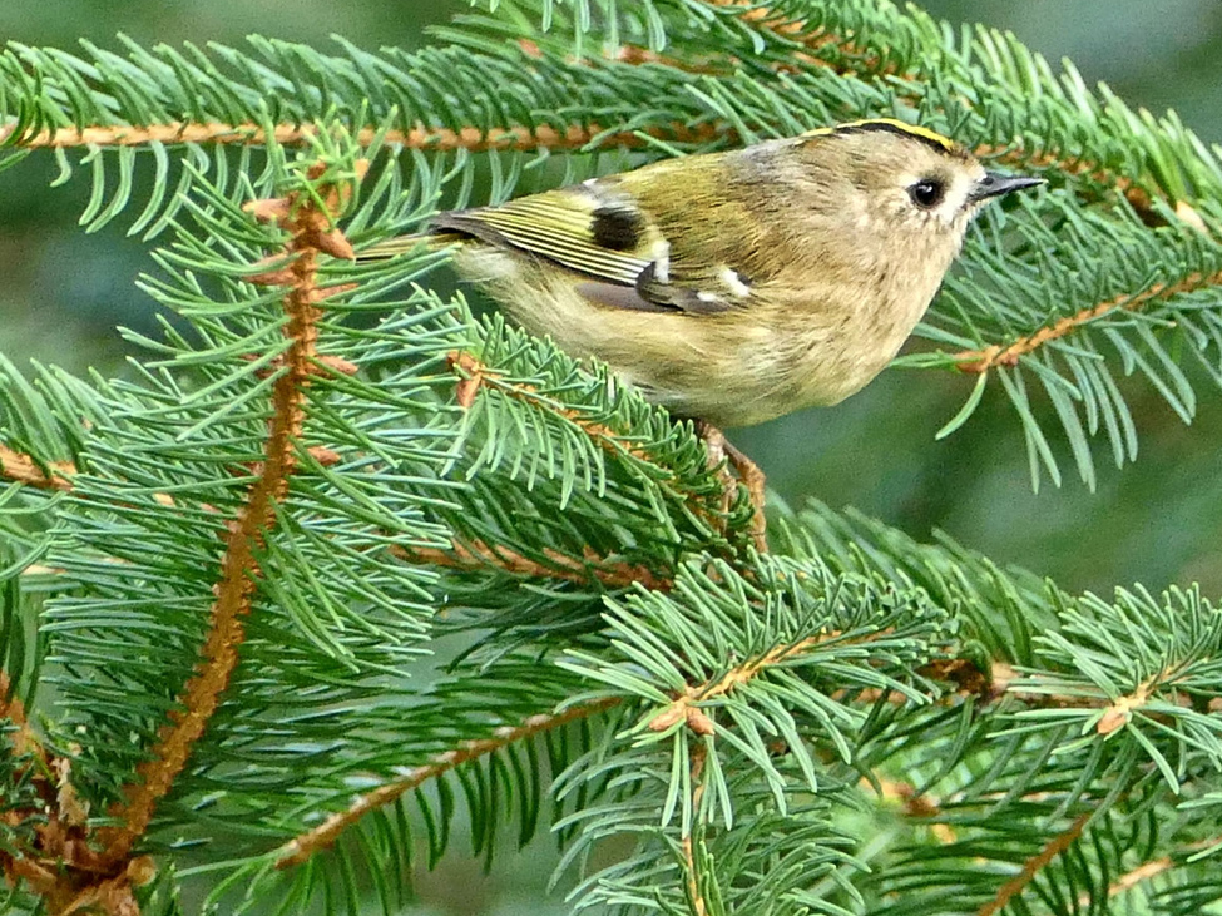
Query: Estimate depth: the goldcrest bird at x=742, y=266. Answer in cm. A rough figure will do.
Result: roughly 37 centimeters
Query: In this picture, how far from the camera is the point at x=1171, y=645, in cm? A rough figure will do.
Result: roughly 26 centimeters
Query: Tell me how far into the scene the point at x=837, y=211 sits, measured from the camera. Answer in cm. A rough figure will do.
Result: roughly 37 centimeters
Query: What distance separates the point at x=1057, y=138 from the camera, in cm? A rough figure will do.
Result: roughly 31 centimeters
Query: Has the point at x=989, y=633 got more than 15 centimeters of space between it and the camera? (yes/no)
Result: yes
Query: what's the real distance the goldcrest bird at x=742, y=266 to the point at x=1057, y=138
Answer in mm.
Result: roughly 70 millimeters
